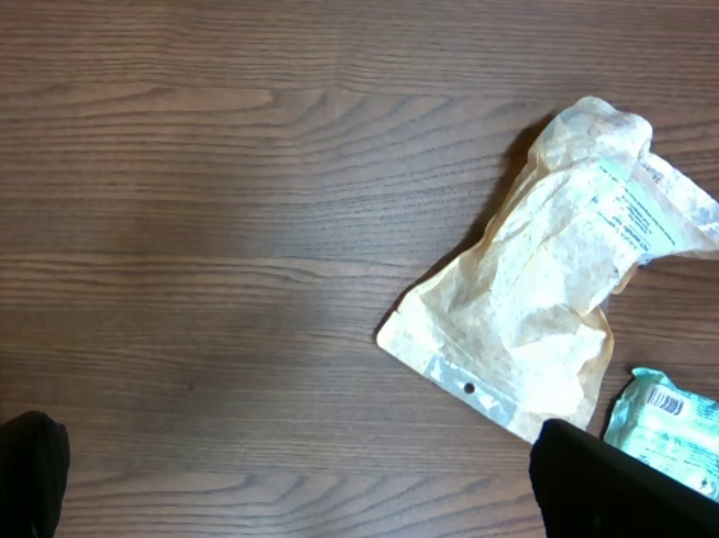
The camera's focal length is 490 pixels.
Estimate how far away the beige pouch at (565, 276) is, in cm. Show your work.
Real size ~ 21.0 cm
Edge pixels: (454, 394), (671, 165)
Size in the image = sqrt((671 - 454)**2 + (394 - 165)**2) = 315 px
Distance = focal length * real size / size in the image = 490 * 21.0 / 315 = 32.7 cm
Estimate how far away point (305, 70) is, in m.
0.36
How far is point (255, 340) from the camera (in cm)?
36.5
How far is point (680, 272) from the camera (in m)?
0.37
